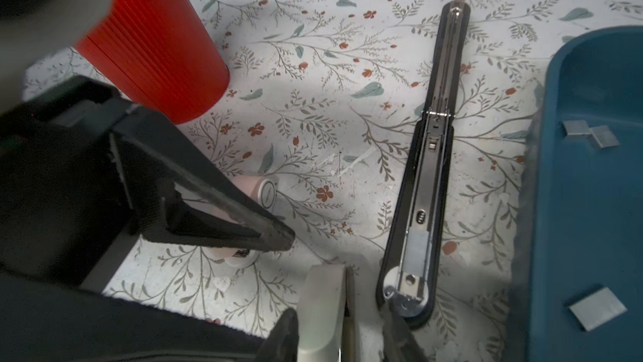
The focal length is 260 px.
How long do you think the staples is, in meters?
My estimate is 0.026 m.
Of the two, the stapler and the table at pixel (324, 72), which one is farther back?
The table, by depth.
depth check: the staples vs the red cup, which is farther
The farther one is the red cup.
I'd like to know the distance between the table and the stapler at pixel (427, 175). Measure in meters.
0.173 m or so.
